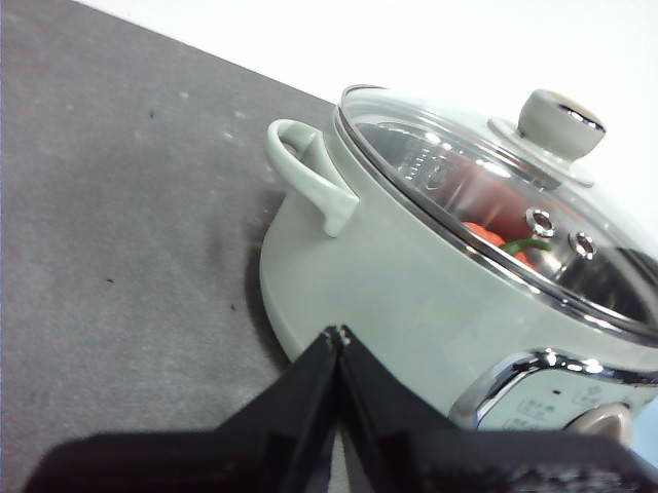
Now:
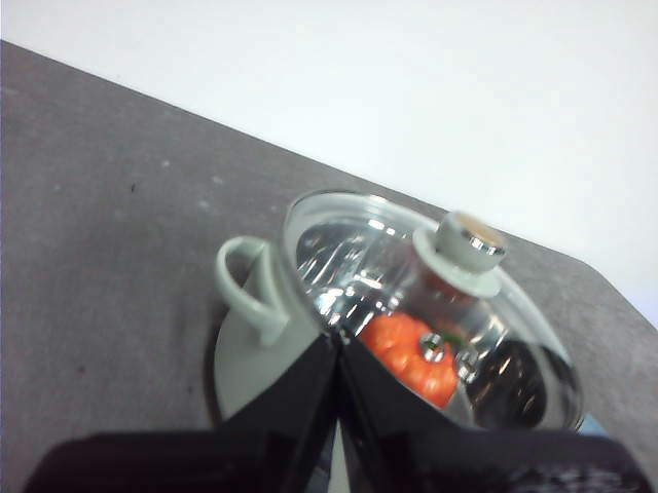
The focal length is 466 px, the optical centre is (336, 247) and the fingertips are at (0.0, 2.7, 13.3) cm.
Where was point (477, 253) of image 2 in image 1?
[576, 129]
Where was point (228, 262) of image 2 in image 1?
[281, 140]
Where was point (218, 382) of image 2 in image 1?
[268, 292]
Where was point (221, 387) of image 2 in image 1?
[272, 297]
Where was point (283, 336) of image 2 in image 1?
[351, 221]
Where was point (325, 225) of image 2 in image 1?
[377, 128]
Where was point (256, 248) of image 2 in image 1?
[308, 134]
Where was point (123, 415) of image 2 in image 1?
[161, 328]
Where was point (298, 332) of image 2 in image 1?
[374, 210]
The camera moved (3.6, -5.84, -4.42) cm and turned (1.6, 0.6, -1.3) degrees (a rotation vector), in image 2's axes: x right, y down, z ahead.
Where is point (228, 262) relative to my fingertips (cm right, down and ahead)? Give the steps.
Same point in image 1: (281, 140)
Lens distortion: small
Corrected for the turn = (281, 140) rotated by (-1.6, -0.6, 1.3) degrees = (279, 152)
Shift in y = 152 - 262 = -110 px
Pixels from centre = 152 - 247 = -95 px
Depth = (focal length * move down - pixels from centre * move ahead) / shift = (466 * (-5.84) - (-95) * (-4.42)) / (-110) = (-2721.44 - 419.9) / (-110) = -3141.34 / (-110) = 28.6 cm
Right of the camera = (x - centre x) * depth / focal length = (228 - 336) * 28.6 / 466 = -6.6 cm
Down from the camera = (y - centre y) * depth / focal length = (262 - 247) * 28.6 / 466 = 0.9 cm
From the fingertips = (right, down, depth) - fingertips = (-6.6, 0.9, 28.6) - (0.0, 2.7, 13.3) = (-6.6, -1.8, 15.3) cm
Would the fingertips close on that exact spot? no
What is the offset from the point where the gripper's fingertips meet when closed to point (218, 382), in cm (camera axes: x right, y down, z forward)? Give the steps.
Same point in image 1: (268, 292)
Lens distortion: small
Corrected for the turn = (268, 292) rotated by (-1.6, -0.6, 1.3) degrees = (262, 304)
Shift in y = 304 - 382 = -78 px
Pixels from centre = 304 - 247 = 57 px
Depth = (focal length * move down - pixels from centre * move ahead) / shift = (466 * (-5.84) - 57 * (-4.42)) / (-78) = (-2721.44 - (-251.94)) / (-78) = -2469.5 / (-78) = 31.7 cm
Right of the camera = (x - centre x) * depth / focal length = (218 - 336) * 31.7 / 466 = -8.0 cm
Down from the camera = (y - centre y) * depth / focal length = (382 - 247) * 31.7 / 466 = 9.2 cm
From the fingertips = (right, down, depth) - fingertips = (-8.0, 9.2, 31.7) - (0.0, 2.7, 13.3) = (-8.0, 6.5, 18.4) cm
Would the fingertips close on that exact spot? no
